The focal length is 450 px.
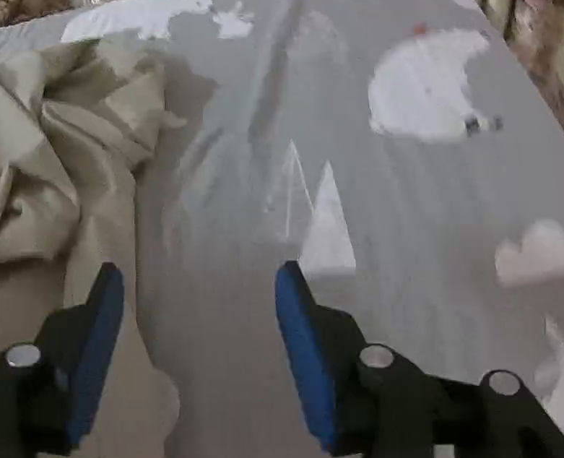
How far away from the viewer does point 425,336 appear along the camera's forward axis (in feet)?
0.750

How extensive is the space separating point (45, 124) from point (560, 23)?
0.728 meters

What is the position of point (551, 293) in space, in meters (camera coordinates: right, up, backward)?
(0.163, -0.045, -0.231)

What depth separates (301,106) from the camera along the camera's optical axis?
325mm

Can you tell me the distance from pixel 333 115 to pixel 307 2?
0.165 m

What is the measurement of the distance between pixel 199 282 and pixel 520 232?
200 mm

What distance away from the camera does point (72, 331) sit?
8.4 centimetres

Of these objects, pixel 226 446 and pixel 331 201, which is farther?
pixel 331 201

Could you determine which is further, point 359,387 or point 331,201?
point 331,201

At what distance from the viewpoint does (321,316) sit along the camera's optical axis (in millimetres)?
99

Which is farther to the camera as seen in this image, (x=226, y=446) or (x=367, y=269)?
(x=367, y=269)

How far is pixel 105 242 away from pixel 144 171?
8.0cm

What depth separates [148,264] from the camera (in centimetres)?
26.2

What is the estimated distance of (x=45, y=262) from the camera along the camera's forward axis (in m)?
0.243

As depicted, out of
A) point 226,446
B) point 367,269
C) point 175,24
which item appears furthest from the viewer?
point 175,24

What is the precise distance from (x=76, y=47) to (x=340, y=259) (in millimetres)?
271

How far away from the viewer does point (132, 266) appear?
244 millimetres

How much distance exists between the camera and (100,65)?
1.028 feet

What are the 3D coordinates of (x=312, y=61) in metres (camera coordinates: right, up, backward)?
(0.028, 0.137, -0.353)

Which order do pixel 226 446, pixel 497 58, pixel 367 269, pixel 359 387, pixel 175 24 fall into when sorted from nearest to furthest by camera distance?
pixel 359 387 → pixel 226 446 → pixel 367 269 → pixel 497 58 → pixel 175 24

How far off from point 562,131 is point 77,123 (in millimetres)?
355

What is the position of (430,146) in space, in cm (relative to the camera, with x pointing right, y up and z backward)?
(10.5, 5.3, -29.6)

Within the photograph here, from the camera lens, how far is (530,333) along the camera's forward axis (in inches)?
8.70
